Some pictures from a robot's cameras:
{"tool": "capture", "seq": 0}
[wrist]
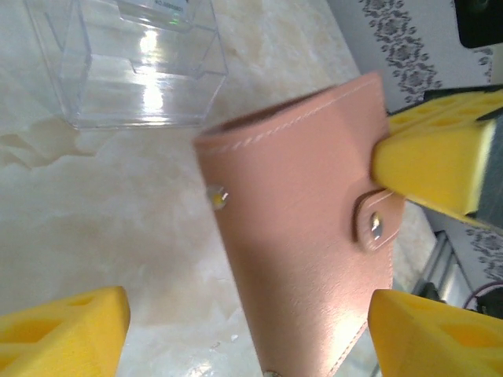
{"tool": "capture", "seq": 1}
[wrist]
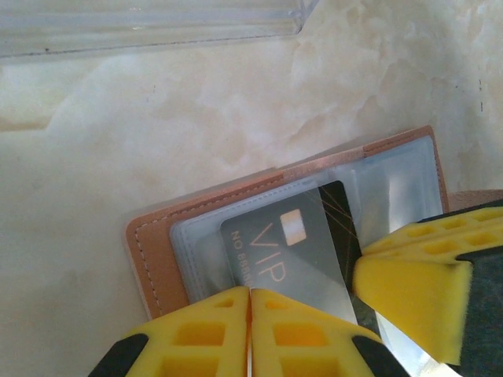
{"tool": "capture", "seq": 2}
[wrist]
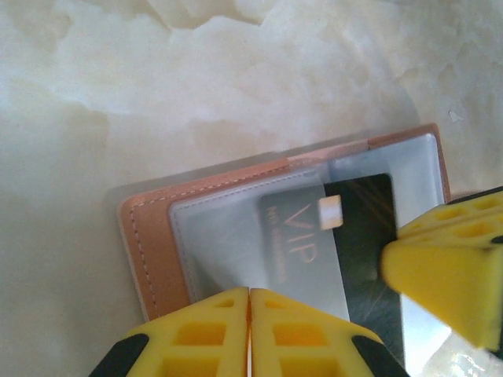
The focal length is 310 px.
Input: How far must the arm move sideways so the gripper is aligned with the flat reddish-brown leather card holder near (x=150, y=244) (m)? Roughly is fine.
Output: Left by 0.03 meters.
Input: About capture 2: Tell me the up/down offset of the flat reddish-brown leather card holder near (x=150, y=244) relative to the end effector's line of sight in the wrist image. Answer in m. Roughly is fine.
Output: Up by 0.02 meters.
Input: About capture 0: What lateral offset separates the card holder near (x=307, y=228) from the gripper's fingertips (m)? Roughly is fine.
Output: Right by 0.02 meters.
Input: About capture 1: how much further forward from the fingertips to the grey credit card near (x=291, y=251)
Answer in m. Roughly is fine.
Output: Approx. 0.02 meters.
